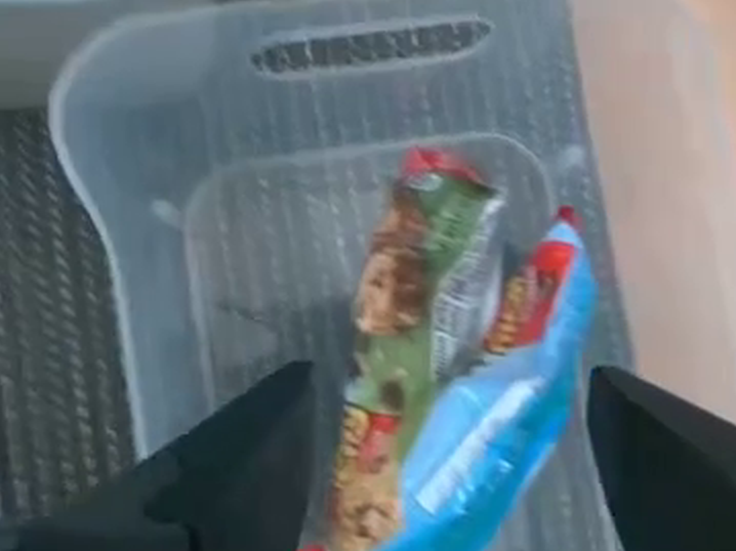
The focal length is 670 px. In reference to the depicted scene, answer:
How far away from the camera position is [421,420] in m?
0.162

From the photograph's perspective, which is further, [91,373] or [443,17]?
[91,373]

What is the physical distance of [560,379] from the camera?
0.546 feet

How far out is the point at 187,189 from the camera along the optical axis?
8.25 inches

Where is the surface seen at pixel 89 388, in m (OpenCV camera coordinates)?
(-0.085, 0.034, 0.203)

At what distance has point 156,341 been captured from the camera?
0.670 feet

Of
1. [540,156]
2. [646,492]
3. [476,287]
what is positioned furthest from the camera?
[540,156]

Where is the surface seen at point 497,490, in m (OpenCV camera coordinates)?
(0.031, 0.051, 0.155)

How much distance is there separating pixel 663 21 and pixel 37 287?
0.226 metres

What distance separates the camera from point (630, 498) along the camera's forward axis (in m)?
0.087

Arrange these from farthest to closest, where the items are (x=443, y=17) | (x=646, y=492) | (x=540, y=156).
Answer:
1. (x=540, y=156)
2. (x=443, y=17)
3. (x=646, y=492)

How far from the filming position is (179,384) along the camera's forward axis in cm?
20.4

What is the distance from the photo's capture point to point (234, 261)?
20.9 cm

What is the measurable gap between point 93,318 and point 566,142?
0.163 meters

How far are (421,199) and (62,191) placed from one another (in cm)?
11.2

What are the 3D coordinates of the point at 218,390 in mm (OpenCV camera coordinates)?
(-46, 35, 205)

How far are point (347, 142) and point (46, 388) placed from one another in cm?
12.0

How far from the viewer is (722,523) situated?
0.067 meters

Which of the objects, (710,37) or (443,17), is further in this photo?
(710,37)

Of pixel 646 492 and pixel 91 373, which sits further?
pixel 91 373

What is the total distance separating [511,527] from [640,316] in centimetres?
8.2

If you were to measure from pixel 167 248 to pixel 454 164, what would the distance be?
0.302 feet

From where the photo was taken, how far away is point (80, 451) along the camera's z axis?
0.200 m
